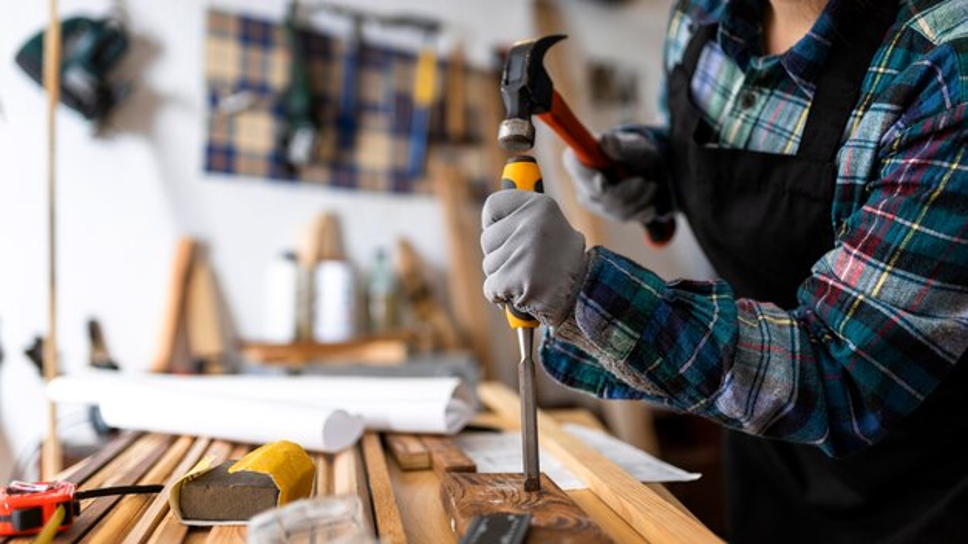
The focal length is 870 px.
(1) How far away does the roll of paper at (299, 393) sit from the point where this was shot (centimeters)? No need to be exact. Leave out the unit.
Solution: 92
